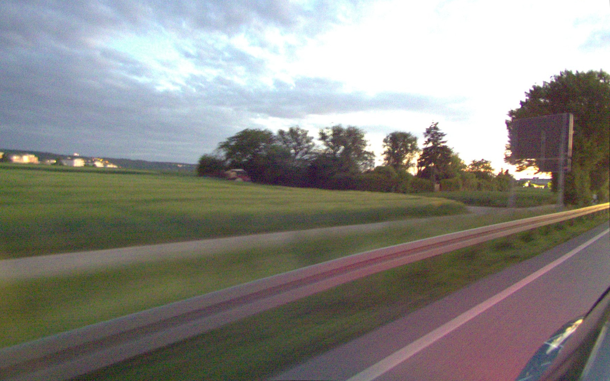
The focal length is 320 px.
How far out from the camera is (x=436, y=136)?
7189 centimetres

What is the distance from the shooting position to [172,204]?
1583 cm

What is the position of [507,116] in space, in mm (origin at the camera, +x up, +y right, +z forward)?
(6779, 20743, 31636)

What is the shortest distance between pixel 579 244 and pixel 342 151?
42177 mm

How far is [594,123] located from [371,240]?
28431mm

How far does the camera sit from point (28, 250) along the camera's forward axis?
28.8 ft

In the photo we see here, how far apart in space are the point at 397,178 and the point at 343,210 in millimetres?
41034

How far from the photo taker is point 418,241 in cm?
894

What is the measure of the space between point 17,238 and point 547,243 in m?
14.9

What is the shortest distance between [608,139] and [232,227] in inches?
1353

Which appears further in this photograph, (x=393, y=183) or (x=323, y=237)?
(x=393, y=183)

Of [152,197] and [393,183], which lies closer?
[152,197]

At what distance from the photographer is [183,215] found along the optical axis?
43.9 feet

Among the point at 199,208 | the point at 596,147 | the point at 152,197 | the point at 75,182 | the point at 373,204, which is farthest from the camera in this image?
the point at 596,147

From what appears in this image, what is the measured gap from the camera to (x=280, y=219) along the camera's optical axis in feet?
48.7

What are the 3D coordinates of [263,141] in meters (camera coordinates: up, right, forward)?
(7.19, -6.15, 52.11)

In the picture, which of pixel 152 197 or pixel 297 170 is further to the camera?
pixel 297 170

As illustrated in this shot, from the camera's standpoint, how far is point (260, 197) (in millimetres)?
21851

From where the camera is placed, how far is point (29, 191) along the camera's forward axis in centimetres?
1773

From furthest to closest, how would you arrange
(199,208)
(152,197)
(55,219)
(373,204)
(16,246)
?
(373,204), (152,197), (199,208), (55,219), (16,246)

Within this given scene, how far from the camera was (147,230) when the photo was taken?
36.8 ft

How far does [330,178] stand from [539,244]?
41.6 m

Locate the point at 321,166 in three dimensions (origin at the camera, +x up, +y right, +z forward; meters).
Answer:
(3.13, 3.20, 50.22)
